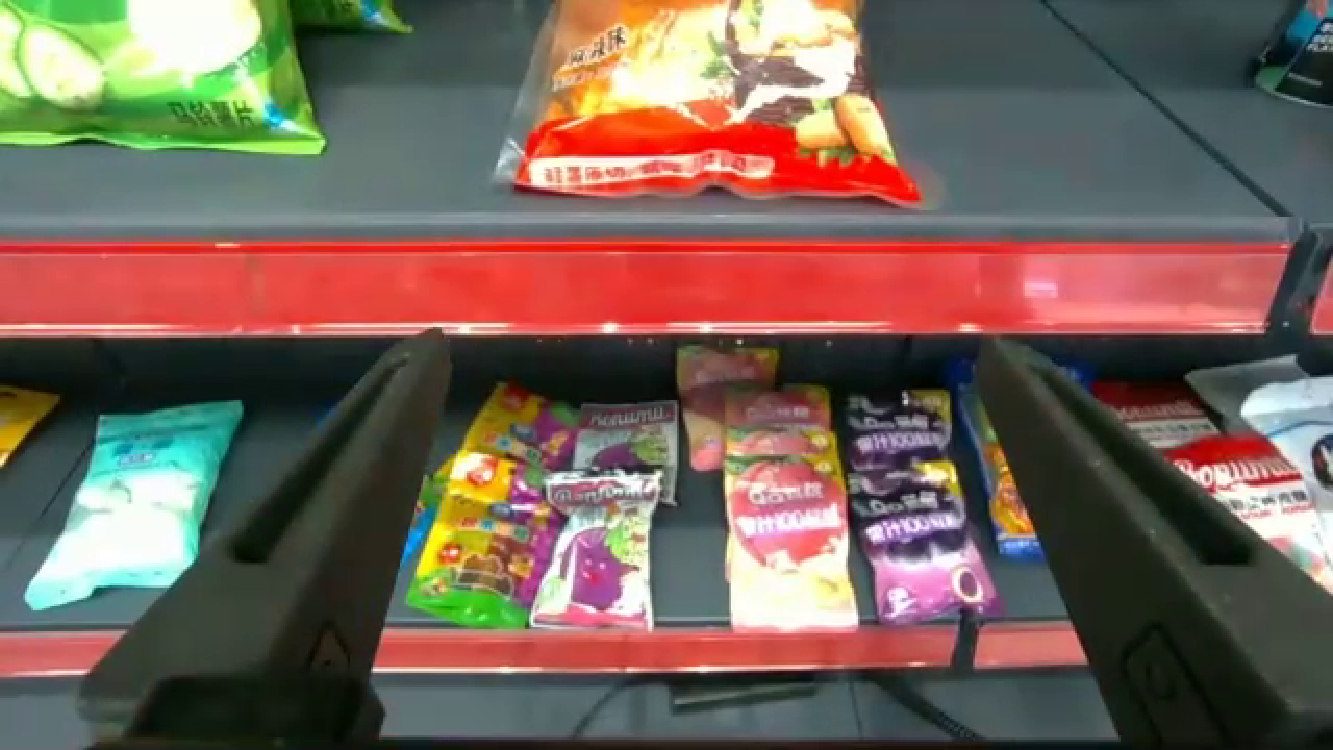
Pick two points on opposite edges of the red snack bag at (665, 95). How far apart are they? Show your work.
True span ~ 15.5 cm
Edges: (524, 91), (875, 102)
Span in the image = sqrt((875 - 524)**2 + (102 - 91)**2) = 351 px
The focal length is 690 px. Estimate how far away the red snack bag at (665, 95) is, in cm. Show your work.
Depth = focal length * true span / span in the image = 690 * 15.5 / 351 = 30.5 cm
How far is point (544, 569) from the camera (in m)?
0.624
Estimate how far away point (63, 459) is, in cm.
71.5
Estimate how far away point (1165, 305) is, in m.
0.298
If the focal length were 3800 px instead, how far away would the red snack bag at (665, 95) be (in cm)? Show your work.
Depth = focal length * true span / span in the image = 3800 * 15.5 / 351 = 167.8 cm
